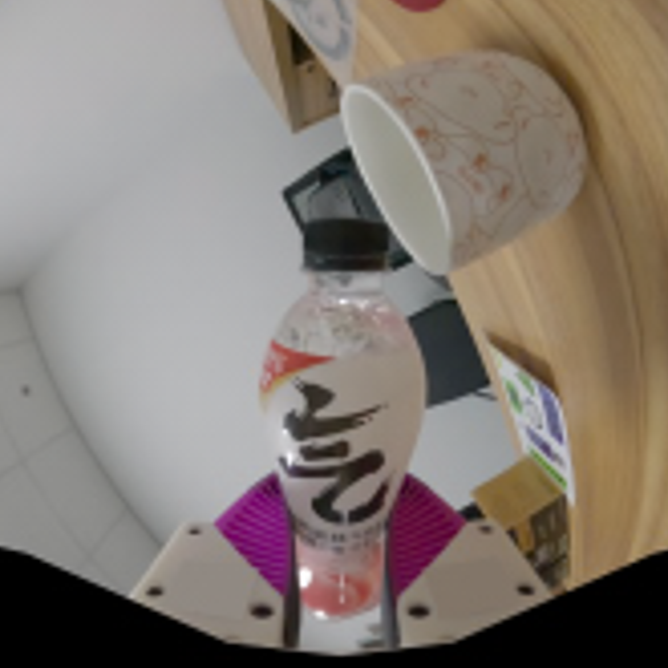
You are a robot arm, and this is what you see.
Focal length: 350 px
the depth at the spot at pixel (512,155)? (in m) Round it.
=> In camera coordinates, the spot at pixel (512,155) has a depth of 0.10 m.
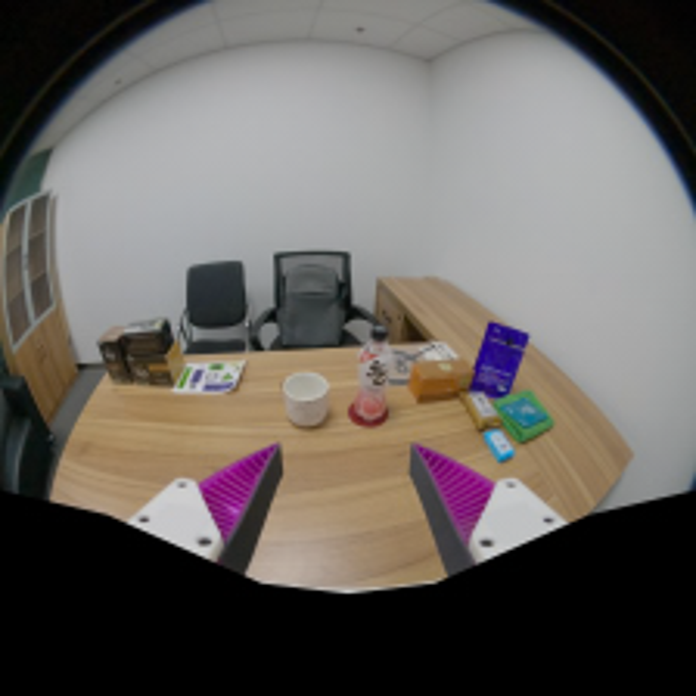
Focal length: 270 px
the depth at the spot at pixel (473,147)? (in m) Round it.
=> In camera coordinates, the spot at pixel (473,147) has a depth of 1.08 m.
